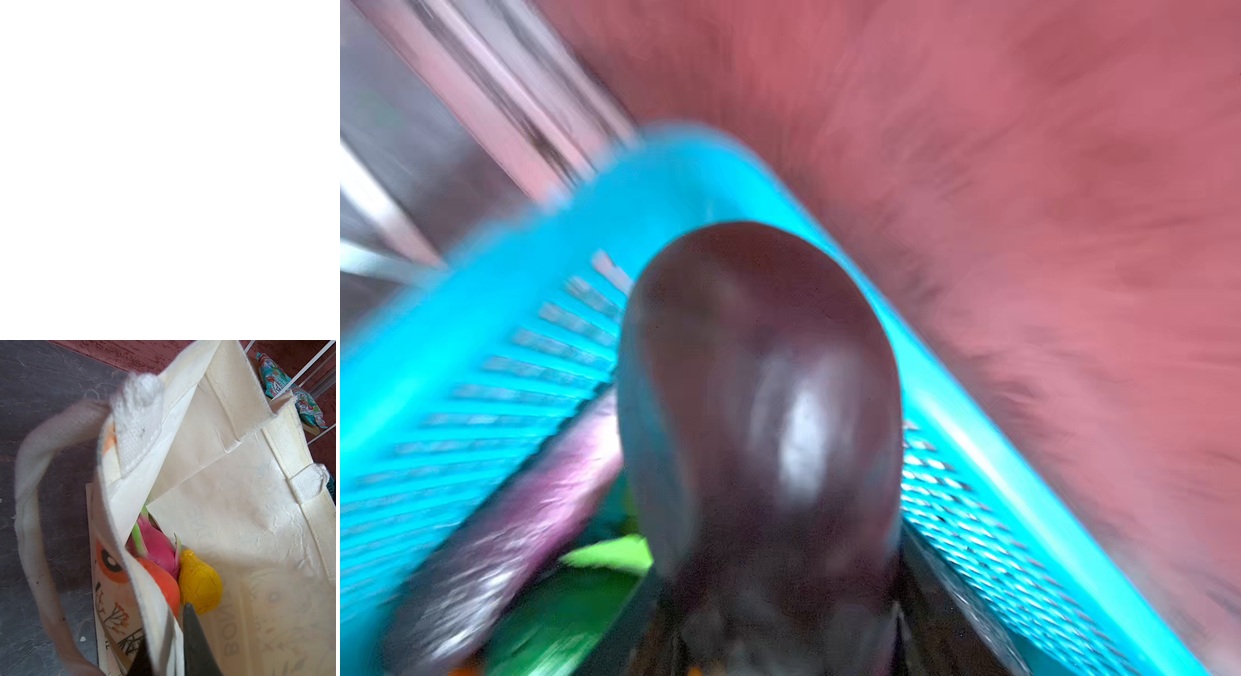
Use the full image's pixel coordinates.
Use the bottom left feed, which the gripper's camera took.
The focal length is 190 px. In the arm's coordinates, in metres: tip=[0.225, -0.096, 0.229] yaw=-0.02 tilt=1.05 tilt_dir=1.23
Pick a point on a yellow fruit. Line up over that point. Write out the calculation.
Yellow fruit: pixel (198, 581)
Where the gripper would land: (96, 617)
Gap right in the picture ≈ 0.106 m
Gap up in the picture ≈ 0.037 m
Picture right, in the arm's axes = (cos(yaw), sin(yaw)) = (cos(-0.02), sin(-0.02)) = (1.000, -0.020)
Picture up, in the arm's axes = (-sin(yaw), cos(yaw)) = (0.020, 1.000)
Move = gap right × picture right + gap up × picture up = 0.106 × (1.000, -0.020) + 0.037 × (0.020, 1.000) = (0.107, 0.035) m
New position = tip + move = (0.225, -0.096) + (0.107, 0.035) = (0.332, -0.061) m
Distance to move = √(0.107² + 0.035²) = 0.113 m
Lined up before the move (within 0.02 m)? 0.113 ≥ 0.02, so no
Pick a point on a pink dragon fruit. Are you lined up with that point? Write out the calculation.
Pink dragon fruit: pixel (154, 544)
Where the gripper would land: (96, 617)
Gap right in the picture ≈ 0.044 m
Gap up in the picture ≈ 0.079 m
Picture right, in the arm's axes = (cos(yaw), sin(yaw)) = (cos(-0.02), sin(-0.02)) = (1.000, -0.020)
Picture up, in the arm's axes = (-sin(yaw), cos(yaw)) = (0.020, 1.000)
Move = gap right × picture right + gap up × picture up = 0.044 × (1.000, -0.020) + 0.079 × (0.020, 1.000) = (0.046, 0.078) m
New position = tip + move = (0.225, -0.096) + (0.046, 0.078) = (0.271, -0.018) m
Distance to move = √(0.046² + 0.078²) = 0.091 m
Lined up (within 0.02 m)? 0.091 ≥ 0.02, so no
